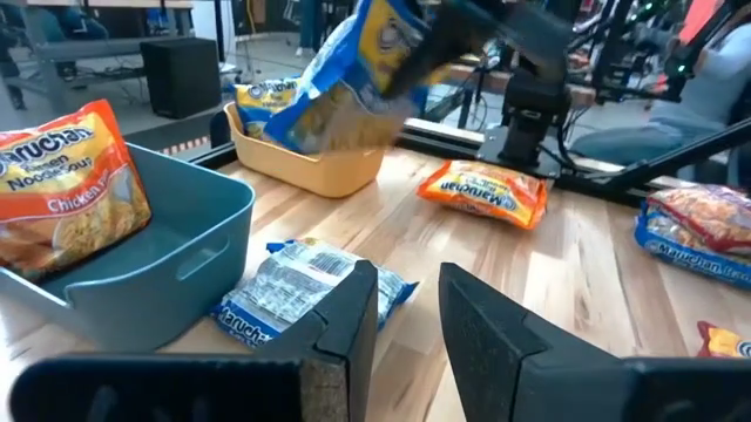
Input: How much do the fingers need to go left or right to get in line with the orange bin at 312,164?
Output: 8.9 cm to the left.
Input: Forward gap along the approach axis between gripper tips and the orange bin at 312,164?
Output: Roughly 34.9 cm.
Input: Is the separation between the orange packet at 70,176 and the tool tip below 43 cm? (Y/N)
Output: Y.
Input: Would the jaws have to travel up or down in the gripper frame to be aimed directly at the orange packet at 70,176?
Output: Down.
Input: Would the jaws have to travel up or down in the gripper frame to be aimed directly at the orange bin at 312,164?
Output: Down.
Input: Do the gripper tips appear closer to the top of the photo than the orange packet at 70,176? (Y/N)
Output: N.
